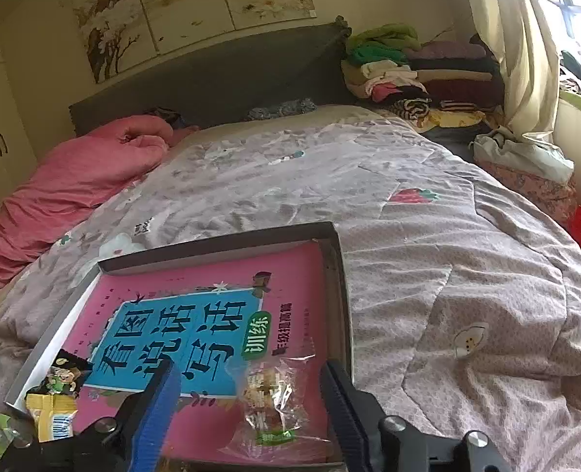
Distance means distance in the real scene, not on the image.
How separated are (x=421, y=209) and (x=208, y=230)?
29.5cm

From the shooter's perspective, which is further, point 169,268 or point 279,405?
point 169,268

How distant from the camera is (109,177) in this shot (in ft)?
2.460

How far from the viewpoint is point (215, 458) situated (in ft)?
0.448

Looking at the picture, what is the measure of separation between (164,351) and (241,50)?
206.3 centimetres

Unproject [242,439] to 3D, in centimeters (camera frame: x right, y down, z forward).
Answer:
(-2.3, 10.5, 12.8)

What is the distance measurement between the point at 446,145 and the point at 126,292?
1.513 m

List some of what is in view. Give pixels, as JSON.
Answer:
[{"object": "tray", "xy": [341, 289]}]

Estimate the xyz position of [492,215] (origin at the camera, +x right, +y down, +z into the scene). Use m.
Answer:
(0.257, -0.038, 0.317)

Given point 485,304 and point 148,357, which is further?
point 148,357

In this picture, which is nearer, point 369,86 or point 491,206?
point 491,206

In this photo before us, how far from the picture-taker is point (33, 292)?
1.168ft

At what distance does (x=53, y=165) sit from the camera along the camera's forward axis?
0.616 m

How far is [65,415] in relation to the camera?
12.0 cm

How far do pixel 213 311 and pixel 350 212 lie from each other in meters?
0.218

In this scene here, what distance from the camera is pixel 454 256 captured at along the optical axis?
24.8 centimetres

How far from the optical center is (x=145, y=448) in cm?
5.8

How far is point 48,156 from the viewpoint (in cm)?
63.1
